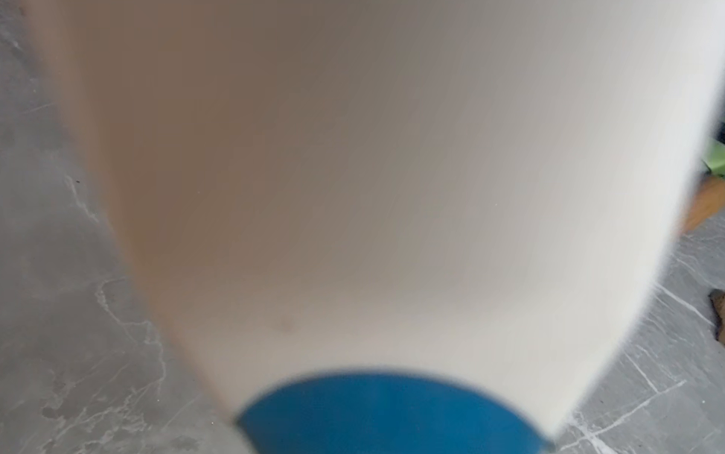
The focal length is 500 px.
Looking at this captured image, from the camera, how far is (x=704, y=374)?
0.27 meters

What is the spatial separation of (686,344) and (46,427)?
13.61 inches

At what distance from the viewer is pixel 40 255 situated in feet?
0.88

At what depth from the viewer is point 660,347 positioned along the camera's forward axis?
277 millimetres

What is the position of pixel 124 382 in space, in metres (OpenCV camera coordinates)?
(-0.115, 0.072, 0.248)

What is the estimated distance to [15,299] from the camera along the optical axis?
259 mm

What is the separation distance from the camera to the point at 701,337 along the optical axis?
0.28 meters

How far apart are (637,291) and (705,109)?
0.056 feet

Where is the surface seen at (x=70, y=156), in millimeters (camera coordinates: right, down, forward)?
(-155, -33, 290)

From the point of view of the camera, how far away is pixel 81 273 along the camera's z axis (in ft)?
0.87

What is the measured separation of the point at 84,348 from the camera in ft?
0.83

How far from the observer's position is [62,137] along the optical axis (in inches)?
11.56

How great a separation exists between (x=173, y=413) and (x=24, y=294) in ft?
0.30

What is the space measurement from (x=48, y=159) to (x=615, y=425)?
337 millimetres

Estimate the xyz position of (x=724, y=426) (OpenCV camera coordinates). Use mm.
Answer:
(212, 108, 263)

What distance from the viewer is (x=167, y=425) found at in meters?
0.24
